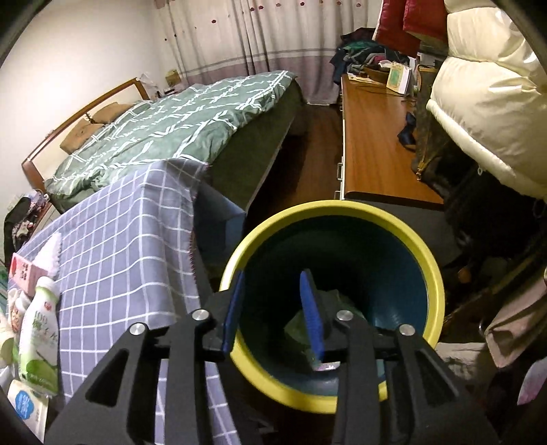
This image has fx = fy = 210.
**Pixel (416, 307) or pixel (315, 156): which one is farther away from the camera?**
I'd go with pixel (315, 156).

**Pixel (249, 270) or pixel (305, 89): which one is farther away from the camera?**
I'd go with pixel (305, 89).

**Pixel (159, 277) or pixel (277, 56): which one is farther away from the camera?**
I'd go with pixel (277, 56).

